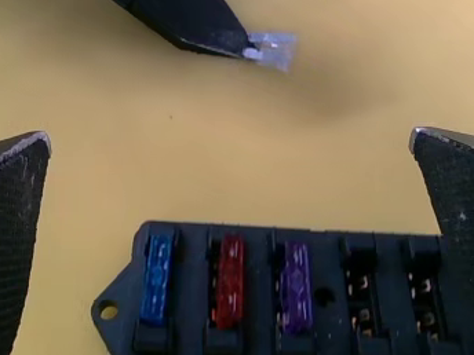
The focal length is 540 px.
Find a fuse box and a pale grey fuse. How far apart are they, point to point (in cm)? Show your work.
Fuse box: at (294, 317), depth ≈ 11.8 cm
Pale grey fuse: at (273, 52), depth ≈ 20.5 cm
Offset across the image ≈ 6.6 cm
Depth offset = 20.5 − 11.8 = 8.7 cm
Straight-line distance = √(offset across the image² + depth offset²) = √(6.6² + 8.7²) = 10.9 cm
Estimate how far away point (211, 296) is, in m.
0.13
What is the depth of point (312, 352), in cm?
11.4
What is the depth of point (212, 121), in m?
0.19
